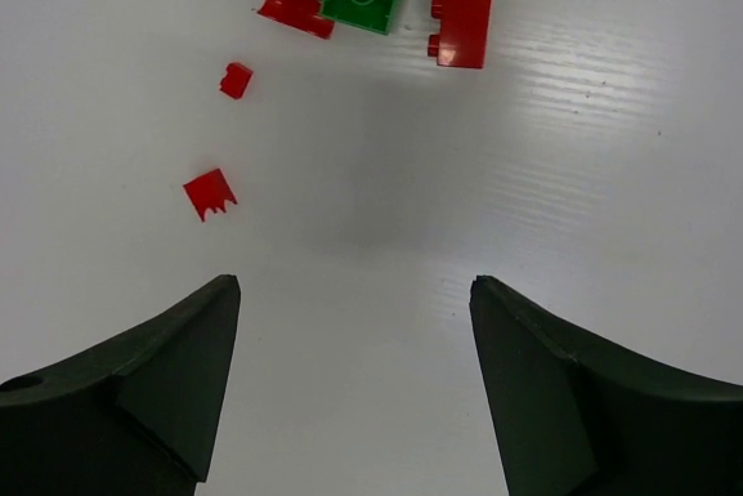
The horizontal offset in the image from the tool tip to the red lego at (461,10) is 4.3cm right.
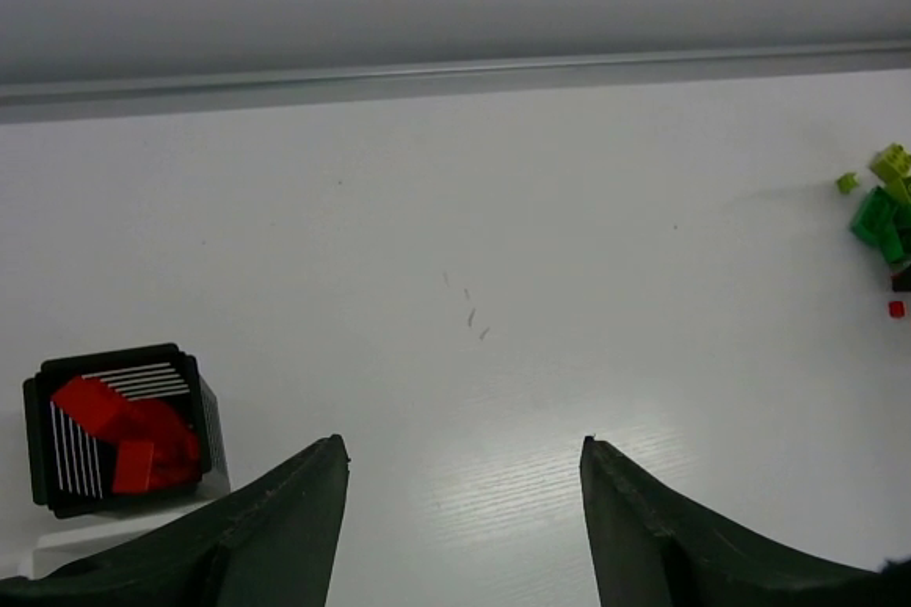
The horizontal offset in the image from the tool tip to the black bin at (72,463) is 23.3cm left.
